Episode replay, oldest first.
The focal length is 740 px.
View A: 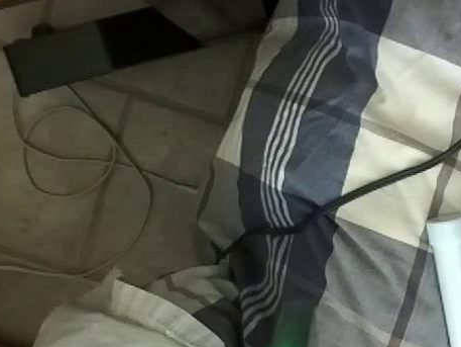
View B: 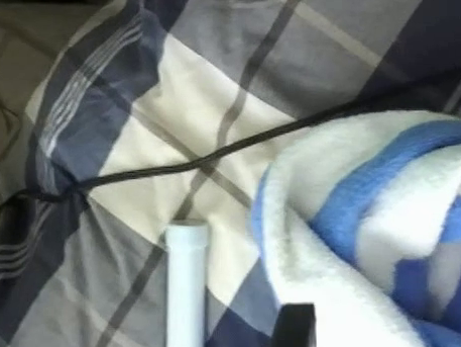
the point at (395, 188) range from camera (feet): 1.5
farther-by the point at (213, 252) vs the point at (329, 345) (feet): 0.5
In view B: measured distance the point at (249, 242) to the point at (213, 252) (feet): 0.1
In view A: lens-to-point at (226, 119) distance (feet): 4.1
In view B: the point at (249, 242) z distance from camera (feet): 1.9
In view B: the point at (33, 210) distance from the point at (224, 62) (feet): 0.8
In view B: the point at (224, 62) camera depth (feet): 2.0
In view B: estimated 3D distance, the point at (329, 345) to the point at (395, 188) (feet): 0.4
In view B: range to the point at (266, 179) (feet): 1.6
